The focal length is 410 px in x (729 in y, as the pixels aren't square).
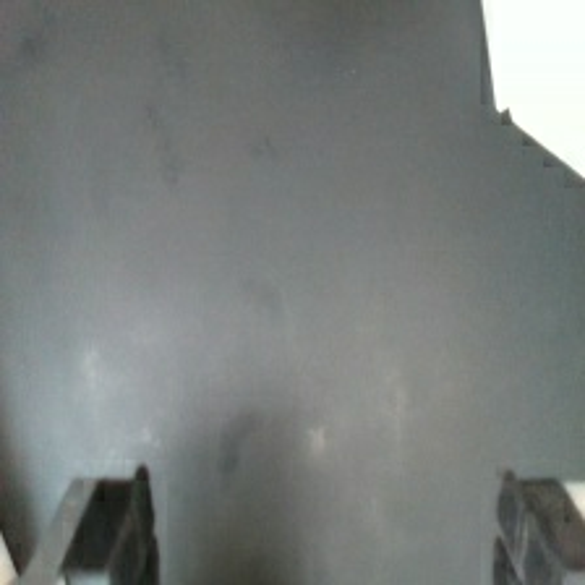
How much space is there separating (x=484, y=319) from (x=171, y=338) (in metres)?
0.12

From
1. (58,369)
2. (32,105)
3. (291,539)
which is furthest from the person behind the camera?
(291,539)

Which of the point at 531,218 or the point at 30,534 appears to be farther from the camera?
the point at 30,534

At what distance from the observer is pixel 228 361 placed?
0.502ft

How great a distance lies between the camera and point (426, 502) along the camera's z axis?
0.17 m

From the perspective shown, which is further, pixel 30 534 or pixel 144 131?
pixel 30 534

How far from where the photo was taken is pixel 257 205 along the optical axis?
0.14 metres

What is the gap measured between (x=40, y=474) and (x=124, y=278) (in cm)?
6.2

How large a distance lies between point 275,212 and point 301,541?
8.3 cm

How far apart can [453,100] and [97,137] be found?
0.11m

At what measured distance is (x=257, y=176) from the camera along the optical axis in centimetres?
13.7

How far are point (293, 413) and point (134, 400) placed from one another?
6.0 cm

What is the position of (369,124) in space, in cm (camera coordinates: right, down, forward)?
(2.4, -3.0, 13.4)

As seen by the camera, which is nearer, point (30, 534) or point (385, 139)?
point (385, 139)

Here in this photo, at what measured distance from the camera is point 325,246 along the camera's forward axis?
5.65 inches

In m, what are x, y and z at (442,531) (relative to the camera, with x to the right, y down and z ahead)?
(0.062, 0.058, 0.176)

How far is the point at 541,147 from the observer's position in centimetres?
13.8

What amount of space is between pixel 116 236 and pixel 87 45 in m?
0.04

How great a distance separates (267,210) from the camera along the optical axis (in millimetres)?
140

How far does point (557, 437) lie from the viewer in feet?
0.55

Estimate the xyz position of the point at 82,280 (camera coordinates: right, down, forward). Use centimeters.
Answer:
(-7.4, -0.1, 14.3)

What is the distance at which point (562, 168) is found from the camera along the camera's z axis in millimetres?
140

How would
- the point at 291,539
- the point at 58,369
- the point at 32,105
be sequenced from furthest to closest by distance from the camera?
1. the point at 291,539
2. the point at 58,369
3. the point at 32,105
